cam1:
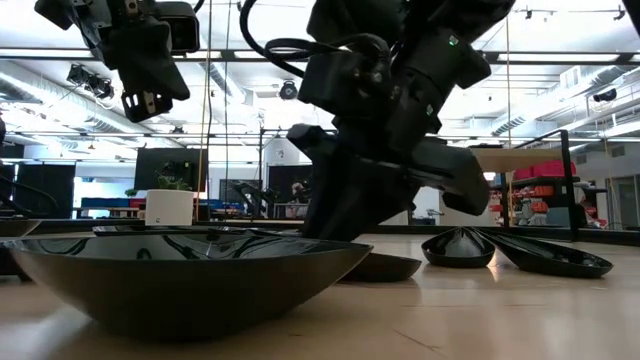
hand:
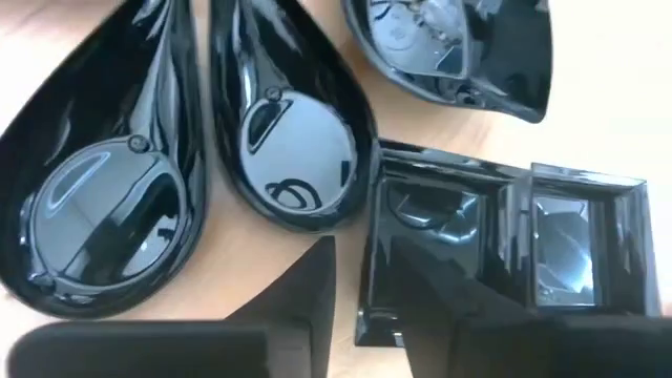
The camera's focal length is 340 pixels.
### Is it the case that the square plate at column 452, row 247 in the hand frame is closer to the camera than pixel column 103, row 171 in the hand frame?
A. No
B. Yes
A

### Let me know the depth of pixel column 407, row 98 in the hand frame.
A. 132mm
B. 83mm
A

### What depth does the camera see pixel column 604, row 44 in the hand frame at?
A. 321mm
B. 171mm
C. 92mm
B

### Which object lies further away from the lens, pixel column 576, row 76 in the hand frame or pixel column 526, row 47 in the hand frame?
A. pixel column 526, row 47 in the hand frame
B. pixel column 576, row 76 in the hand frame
B

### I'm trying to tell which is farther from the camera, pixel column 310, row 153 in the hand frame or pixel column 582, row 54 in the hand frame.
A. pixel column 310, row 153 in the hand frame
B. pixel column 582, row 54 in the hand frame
B

